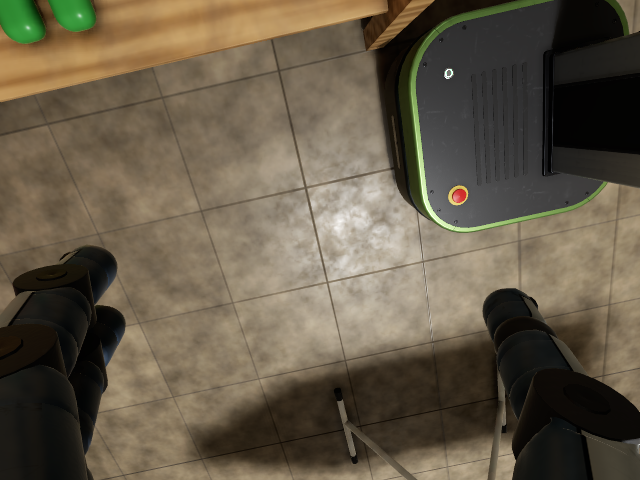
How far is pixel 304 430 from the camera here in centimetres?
135.6

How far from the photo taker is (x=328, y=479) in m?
1.454

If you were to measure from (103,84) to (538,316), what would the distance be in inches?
44.53

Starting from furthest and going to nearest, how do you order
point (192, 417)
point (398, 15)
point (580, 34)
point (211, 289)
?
point (192, 417) → point (211, 289) → point (580, 34) → point (398, 15)

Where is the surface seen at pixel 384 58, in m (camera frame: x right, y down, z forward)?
(0.178, -0.500, 0.930)

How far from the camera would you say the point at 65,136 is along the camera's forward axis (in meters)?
0.952

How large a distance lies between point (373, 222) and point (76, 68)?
0.824 m

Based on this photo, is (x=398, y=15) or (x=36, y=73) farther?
(x=36, y=73)

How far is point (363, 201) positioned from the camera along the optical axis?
1059mm

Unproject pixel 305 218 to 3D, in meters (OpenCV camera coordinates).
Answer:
(-0.046, -0.068, 1.068)

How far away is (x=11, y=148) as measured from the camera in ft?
3.134

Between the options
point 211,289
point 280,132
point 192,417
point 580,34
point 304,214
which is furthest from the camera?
point 192,417

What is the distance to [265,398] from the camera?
50.90 inches

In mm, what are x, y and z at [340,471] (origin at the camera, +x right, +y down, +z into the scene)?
(88, 988, 1442)

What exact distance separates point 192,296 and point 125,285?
216 millimetres

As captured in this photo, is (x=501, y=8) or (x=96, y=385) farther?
(x=501, y=8)

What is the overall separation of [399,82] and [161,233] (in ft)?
2.664

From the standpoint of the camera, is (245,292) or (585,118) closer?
(585,118)

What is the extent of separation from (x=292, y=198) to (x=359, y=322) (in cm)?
50.5

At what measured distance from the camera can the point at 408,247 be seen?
111.9cm

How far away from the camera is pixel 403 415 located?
4.453 ft

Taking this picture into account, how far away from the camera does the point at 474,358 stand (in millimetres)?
1283

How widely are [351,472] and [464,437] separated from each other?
0.501 meters
